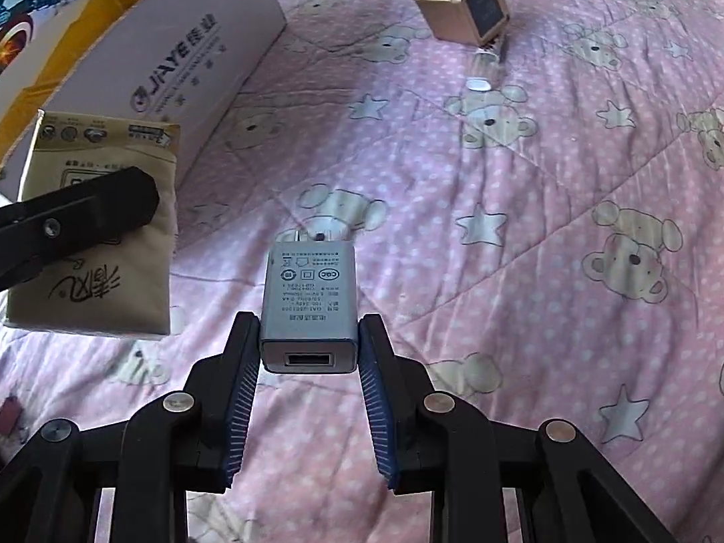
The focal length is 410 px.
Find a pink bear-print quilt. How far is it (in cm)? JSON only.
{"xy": [608, 166], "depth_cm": 19.3}
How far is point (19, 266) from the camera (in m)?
0.084
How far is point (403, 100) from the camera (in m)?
0.274
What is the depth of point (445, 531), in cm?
4.8
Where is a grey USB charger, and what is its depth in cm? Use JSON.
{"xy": [307, 310], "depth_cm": 11.9}
